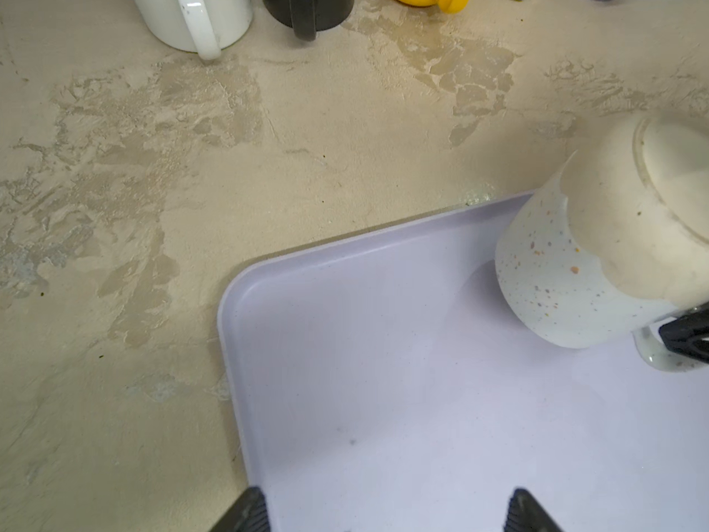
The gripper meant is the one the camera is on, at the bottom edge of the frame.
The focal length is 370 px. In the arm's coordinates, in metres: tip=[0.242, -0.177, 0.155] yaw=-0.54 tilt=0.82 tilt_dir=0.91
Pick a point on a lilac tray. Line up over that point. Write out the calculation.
Lilac tray: pixel (409, 407)
Where the gripper would land: (358, 474)
Offset right in the image ≈ 0.031 m
Offset up in the image ≈ 0.035 m
Image right, in the arm's axes = (cos(yaw), sin(yaw)) = (cos(-0.54), sin(-0.54)) = (0.858, -0.514)
Image up, in the arm's axes = (-sin(yaw), cos(yaw)) = (0.514, 0.858)
Move = offset right × image right + offset up × image up = 0.031 × (0.858, -0.514) + 0.035 × (0.514, 0.858) = (0.045, 0.014) m
Target = tip + move = (0.242, -0.177) + (0.045, 0.014) = (0.287, -0.163) m
Distance to move = √(0.045² + 0.014²) = 0.047 m
Already lined up (within 0.02 m)? 0.047 ≥ 0.02, so no
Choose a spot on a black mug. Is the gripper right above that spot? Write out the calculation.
Black mug: pixel (309, 1)
Where the gripper would land: (358, 474)
Offset right in the image ≈ -0.042 m
Offset up in the image ≈ 0.280 m
Image right, in the arm's axes = (cos(yaw), sin(yaw)) = (cos(-0.54), sin(-0.54)) = (0.858, -0.514)
Image up, in the arm's axes = (-sin(yaw), cos(yaw)) = (0.514, 0.858)
Move = offset right × image right + offset up × image up = -0.042 × (0.858, -0.514) + 0.280 × (0.514, 0.858) = (0.108, 0.262) m
Target = tip + move = (0.242, -0.177) + (0.108, 0.262) = (0.350, 0.085) m
Distance to move = √(0.108² + 0.262²) = 0.283 m
Lined up (within 0.02 m)? 0.283 ≥ 0.02, so no
